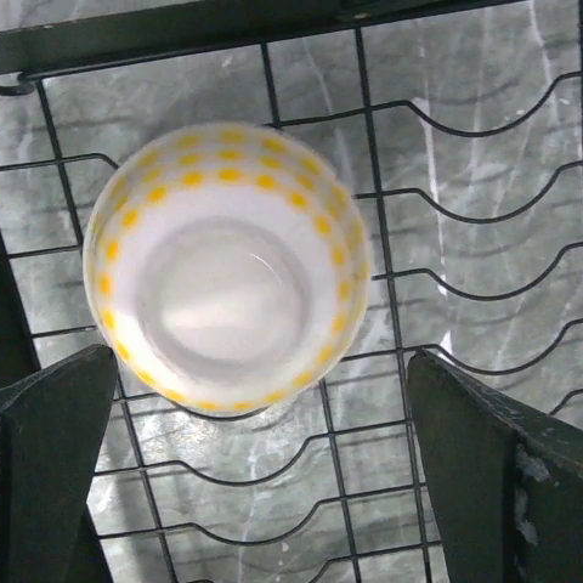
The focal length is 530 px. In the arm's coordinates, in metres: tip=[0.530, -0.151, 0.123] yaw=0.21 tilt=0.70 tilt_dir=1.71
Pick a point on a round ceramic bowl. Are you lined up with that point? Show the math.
Round ceramic bowl: pixel (227, 258)
Where the gripper would land, going straight down: (258, 334)
Offset right in the picture ≈ -0.010 m
Offset up in the picture ≈ 0.026 m
Picture right, in the arm's axes = (cos(yaw), sin(yaw)) = (cos(0.21), sin(0.21)) = (0.978, 0.208)
Picture up, in the arm's axes = (-sin(yaw), cos(yaw)) = (-0.208, 0.978)
Move = offset right * picture right + offset up * picture up = -0.010 * (0.978, 0.208) + 0.026 * (-0.208, 0.978) = (-0.015, 0.023) m
Target = tip + move = (0.530, -0.151) + (-0.015, 0.023) = (0.515, -0.128) m
Distance to move = sqrt((-0.015)^2 + 0.023^2) = 0.027 m
Lined up (within 0.02 m)? 0.027 >= 0.02, so no
